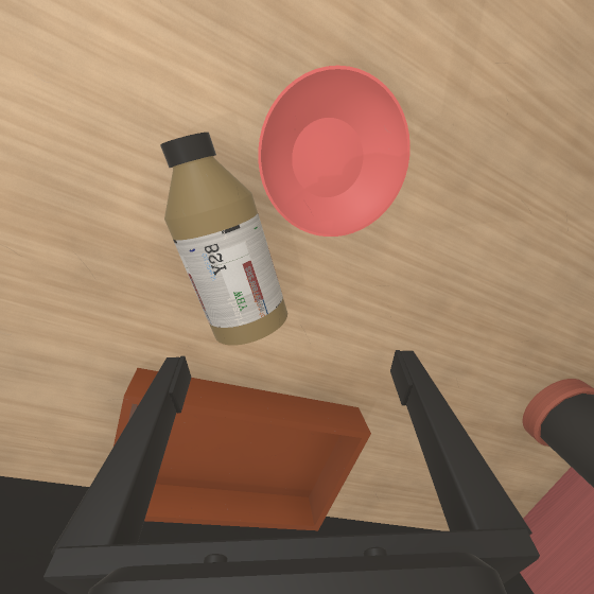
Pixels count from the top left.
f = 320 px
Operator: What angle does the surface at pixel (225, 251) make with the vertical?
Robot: 83 degrees
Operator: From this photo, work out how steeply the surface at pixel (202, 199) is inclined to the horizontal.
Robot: 32 degrees
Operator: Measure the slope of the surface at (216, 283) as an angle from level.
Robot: 17 degrees
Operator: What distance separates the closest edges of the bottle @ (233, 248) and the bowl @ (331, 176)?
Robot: 0.009 meters
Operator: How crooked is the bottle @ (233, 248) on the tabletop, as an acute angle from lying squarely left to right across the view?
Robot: 76 degrees
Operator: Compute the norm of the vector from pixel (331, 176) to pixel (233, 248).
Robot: 0.099 meters
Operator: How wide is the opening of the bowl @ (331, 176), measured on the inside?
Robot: 0.101 meters
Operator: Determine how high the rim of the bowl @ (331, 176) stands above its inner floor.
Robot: 0.022 meters
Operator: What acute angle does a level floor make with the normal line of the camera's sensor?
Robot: 65 degrees
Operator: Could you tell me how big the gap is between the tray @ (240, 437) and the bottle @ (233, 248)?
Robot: 0.066 meters
